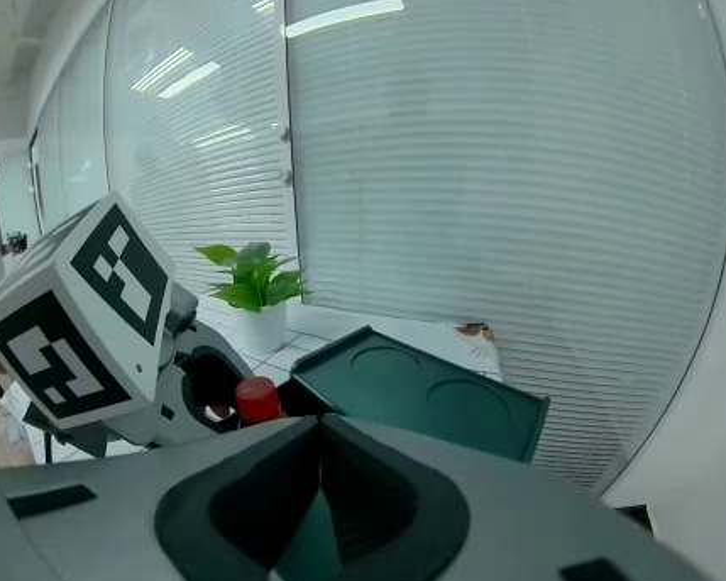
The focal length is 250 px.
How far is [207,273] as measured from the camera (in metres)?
0.774

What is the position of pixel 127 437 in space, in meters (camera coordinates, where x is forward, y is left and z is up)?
(0.075, 0.102, -0.067)

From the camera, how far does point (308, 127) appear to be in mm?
539

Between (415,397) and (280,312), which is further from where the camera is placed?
(280,312)

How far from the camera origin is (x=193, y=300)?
13.3 centimetres

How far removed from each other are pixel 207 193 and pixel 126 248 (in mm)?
755

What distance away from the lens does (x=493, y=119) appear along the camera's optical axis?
0.436m

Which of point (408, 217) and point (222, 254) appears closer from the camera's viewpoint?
point (222, 254)

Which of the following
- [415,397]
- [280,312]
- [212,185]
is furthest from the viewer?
[212,185]

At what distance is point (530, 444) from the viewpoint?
0.183 meters

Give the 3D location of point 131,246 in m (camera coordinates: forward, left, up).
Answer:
(0.088, 0.105, 0.021)

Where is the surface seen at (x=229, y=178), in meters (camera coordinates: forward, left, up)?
(0.635, 0.376, 0.326)

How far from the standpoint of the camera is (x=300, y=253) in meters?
0.648

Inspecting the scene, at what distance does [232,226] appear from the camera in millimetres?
681

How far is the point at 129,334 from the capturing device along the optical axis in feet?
0.238

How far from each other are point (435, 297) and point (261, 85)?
687mm

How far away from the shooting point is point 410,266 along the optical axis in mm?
577

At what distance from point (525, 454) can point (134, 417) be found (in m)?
0.270

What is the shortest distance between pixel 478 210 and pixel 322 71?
471 millimetres

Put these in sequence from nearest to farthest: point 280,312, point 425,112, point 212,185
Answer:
point 280,312 < point 425,112 < point 212,185

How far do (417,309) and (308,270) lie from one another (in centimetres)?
29.1

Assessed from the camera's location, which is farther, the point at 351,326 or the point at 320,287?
the point at 320,287

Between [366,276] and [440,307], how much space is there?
0.186 metres
